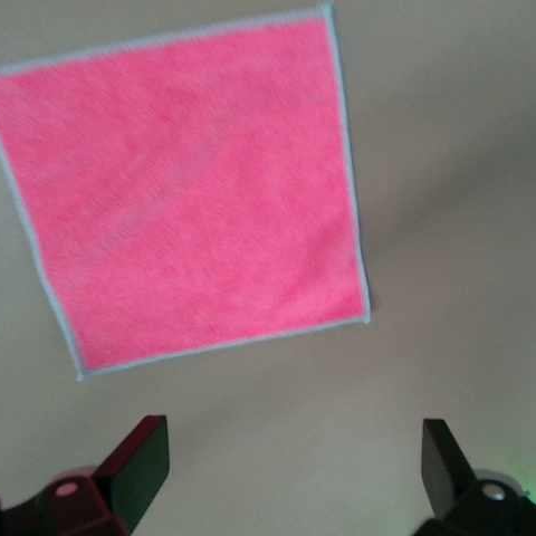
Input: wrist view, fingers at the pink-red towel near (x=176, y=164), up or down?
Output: up
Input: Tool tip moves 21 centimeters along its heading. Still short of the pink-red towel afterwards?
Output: No.
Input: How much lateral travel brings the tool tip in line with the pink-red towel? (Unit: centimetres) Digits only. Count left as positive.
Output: 9.5
